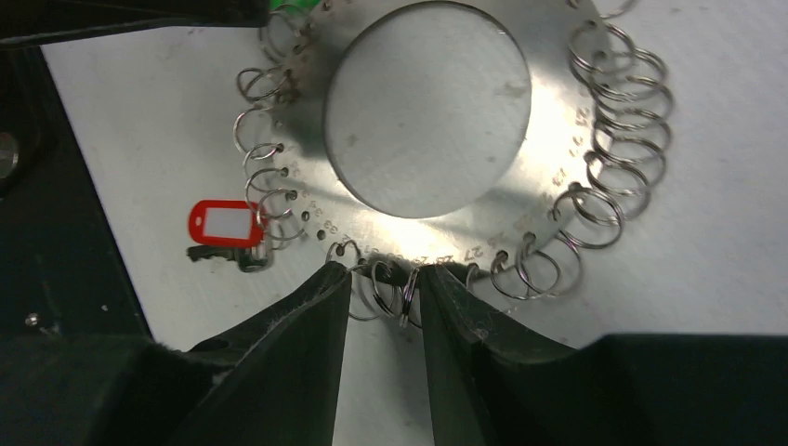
Measure how far the red tag located at (222, 223) is from the gripper's fingertips. Round it. 0.10 meters
